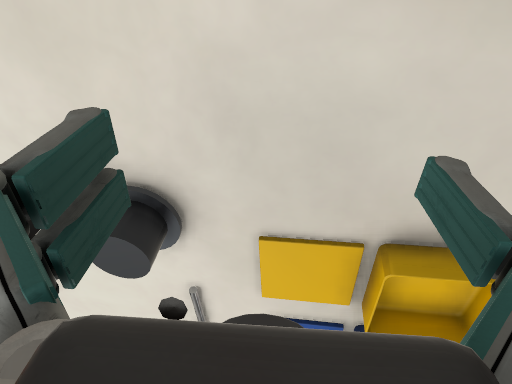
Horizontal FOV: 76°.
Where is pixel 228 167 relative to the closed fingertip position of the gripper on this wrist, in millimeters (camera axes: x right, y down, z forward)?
(-33, -15, 196)

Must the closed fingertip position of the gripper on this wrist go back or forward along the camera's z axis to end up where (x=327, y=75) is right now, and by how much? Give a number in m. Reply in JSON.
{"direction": "forward", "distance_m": 0.125}

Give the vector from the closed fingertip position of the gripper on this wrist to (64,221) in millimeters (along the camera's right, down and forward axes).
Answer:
(-68, 19, -25)

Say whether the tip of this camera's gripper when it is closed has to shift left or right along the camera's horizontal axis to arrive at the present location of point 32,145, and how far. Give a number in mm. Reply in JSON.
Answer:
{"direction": "left", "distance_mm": 71}

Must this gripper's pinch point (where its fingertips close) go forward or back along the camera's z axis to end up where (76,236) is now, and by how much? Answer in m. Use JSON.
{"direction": "back", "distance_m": 0.027}

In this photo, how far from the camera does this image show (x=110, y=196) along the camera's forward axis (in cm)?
12.6

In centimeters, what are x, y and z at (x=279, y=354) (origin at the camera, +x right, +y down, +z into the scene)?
(0.2, 1.0, 2.1)

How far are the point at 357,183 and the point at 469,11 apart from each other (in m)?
0.157

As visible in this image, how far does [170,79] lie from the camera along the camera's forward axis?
277 mm

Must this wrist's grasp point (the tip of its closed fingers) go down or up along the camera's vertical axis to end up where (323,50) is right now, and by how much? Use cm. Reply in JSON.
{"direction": "up", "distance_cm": 9.6}

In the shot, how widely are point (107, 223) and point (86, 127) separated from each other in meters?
0.038

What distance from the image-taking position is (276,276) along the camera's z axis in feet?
1.384

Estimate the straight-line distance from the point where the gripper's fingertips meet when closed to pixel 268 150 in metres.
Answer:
0.179

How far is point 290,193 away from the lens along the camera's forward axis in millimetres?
340

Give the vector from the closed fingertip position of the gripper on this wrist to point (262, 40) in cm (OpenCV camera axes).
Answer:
(0.0, -10.4, 11.4)

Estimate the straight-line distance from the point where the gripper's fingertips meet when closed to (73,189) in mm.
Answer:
69

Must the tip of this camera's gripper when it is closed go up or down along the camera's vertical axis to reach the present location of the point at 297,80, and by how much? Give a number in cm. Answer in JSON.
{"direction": "up", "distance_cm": 8.0}

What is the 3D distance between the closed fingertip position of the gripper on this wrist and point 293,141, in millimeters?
173

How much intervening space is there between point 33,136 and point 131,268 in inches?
6.65

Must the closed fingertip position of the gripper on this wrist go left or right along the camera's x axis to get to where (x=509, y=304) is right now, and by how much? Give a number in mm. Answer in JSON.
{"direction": "right", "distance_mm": 49}
